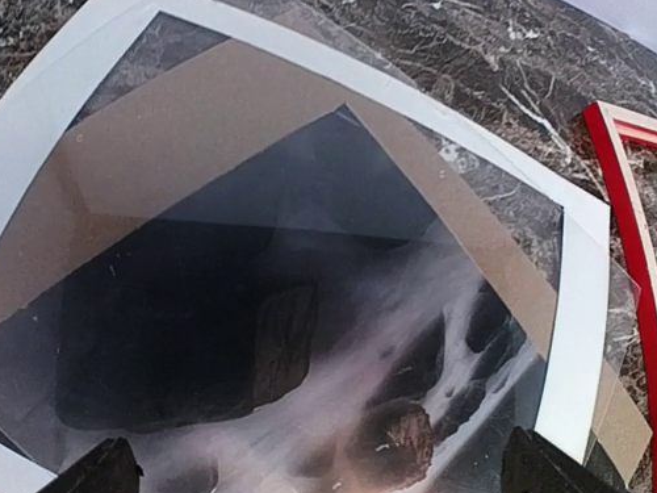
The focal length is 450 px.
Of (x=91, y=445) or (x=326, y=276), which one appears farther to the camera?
(x=326, y=276)

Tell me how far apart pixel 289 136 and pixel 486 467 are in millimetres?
214

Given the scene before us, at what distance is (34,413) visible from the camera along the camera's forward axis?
6.43 inches

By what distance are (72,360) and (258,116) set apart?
6.28 inches

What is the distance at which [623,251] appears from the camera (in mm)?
309

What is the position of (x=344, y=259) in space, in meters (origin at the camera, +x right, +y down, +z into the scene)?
(0.008, 0.007, 0.230)

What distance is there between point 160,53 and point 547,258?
274 millimetres

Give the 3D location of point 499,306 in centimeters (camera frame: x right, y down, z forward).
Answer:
(10.0, 3.6, 25.0)

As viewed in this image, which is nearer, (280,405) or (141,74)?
(280,405)

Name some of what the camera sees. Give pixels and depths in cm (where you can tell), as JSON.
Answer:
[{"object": "brown backing board", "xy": [191, 121], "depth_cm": 22.8}, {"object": "window", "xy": [335, 397]}]

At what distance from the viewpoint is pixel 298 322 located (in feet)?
0.70

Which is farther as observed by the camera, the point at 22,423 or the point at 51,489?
the point at 22,423

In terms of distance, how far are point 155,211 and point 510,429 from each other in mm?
225

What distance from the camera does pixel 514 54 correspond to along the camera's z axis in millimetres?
336

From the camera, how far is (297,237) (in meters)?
0.23

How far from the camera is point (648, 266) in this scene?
0.956 ft

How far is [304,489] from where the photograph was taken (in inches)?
7.44

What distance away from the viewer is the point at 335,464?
197 millimetres
